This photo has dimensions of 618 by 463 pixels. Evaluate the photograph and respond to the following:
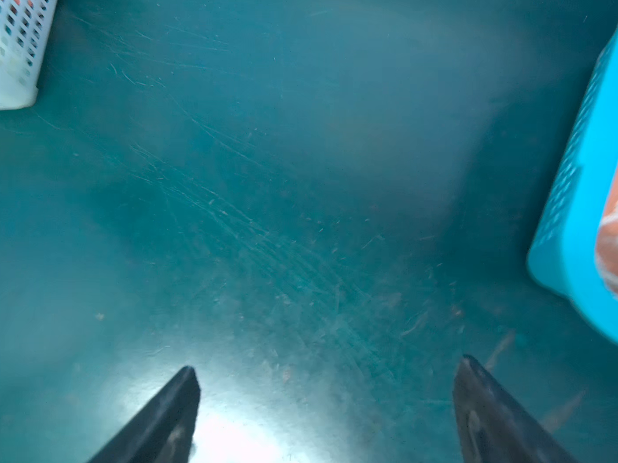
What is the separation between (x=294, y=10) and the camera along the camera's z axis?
28.3cm

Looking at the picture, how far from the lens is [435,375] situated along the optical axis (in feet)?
0.711

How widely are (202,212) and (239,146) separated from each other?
6.5 centimetres

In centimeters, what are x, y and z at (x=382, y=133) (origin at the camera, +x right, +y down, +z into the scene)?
(6.3, -7.9, 25.1)

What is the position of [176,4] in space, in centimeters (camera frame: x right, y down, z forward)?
(-14.0, -22.4, 30.3)

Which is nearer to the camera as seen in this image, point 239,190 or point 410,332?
point 410,332

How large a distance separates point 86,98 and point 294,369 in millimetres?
316

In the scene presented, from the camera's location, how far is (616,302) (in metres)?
0.120

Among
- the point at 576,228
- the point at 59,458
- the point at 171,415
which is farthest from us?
the point at 59,458

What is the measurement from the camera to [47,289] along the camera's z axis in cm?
26.6

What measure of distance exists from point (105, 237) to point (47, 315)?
76 mm

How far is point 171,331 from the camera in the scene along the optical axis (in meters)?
0.246

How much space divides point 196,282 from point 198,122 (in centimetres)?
13.7

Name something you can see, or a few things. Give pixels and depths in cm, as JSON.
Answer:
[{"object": "green table", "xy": [254, 174], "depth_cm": 26.0}]

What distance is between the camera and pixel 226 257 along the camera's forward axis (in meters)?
0.250

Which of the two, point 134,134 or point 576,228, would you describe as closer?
point 576,228

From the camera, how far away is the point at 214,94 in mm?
279

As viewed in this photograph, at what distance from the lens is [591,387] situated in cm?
20.3
